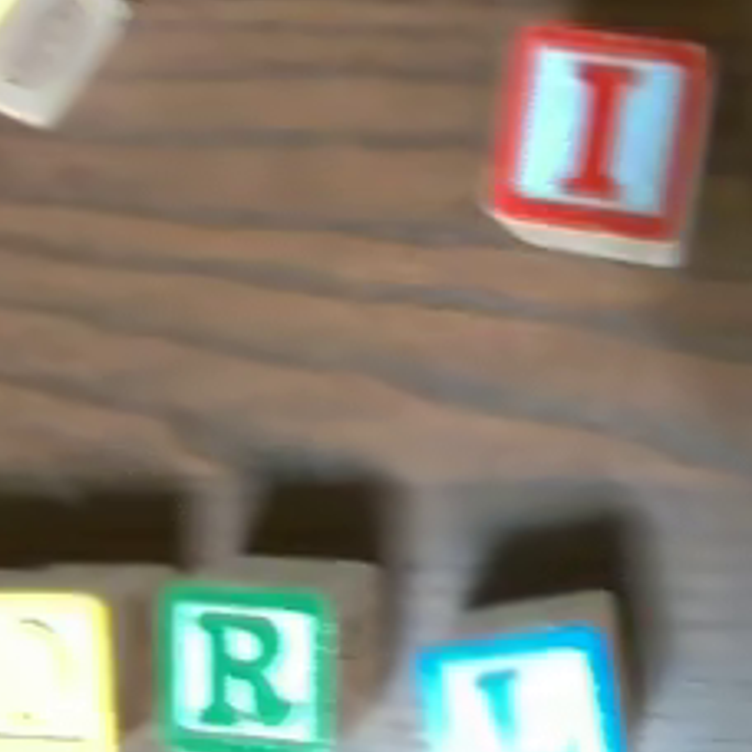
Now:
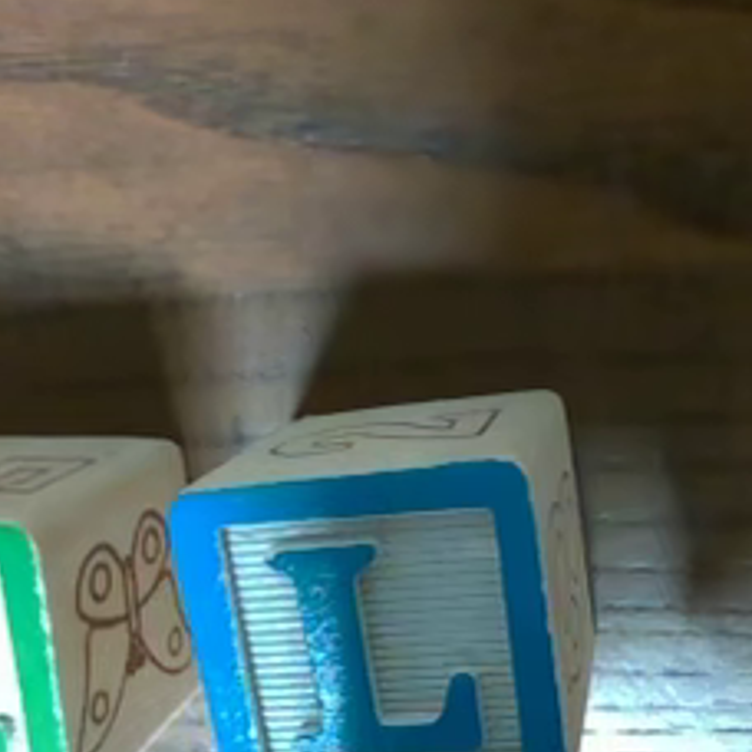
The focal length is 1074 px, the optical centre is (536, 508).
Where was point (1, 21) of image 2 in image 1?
[314, 338]
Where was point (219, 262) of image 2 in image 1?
[416, 469]
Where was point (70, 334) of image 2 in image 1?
[326, 504]
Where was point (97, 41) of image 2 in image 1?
[364, 351]
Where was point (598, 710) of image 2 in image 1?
hidden
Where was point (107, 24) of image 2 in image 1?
[371, 343]
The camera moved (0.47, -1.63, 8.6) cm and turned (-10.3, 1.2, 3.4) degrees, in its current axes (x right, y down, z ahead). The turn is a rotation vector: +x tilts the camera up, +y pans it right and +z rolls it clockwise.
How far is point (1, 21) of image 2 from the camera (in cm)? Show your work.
In image 1: (314, 338)
Lens distortion: small
Without the rotation = (314, 338) rotated by (10.3, -1.2, -3.4) degrees = (264, 146)
Parallax in x = 264 - 1 = 263 px
Pixels from centre = 264 - 536 = -272 px
Depth = (focal length * move right - pixels from centre * move ahead) / parallax = (1074 * 0.47 - (-272) * 8.6) / 263 = (504.78 - (-2339.2)) / 263 = 2843.98 / 263 = 10.8 cm
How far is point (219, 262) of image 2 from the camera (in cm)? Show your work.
In image 1: (416, 469)
Lens distortion: small
Without the rotation = (416, 469) rotated by (10.3, -1.2, -3.4) degrees = (382, 280)
Parallax in x = 382 - 219 = 163 px
Pixels from centre = 382 - 536 = -154 px
Depth = (focal length * move right - pixels from centre * move ahead) / parallax = (1074 * 0.47 - (-154) * 8.6) / 163 = (504.78 - (-1324.4)) / 163 = 1829.18 / 163 = 11.2 cm
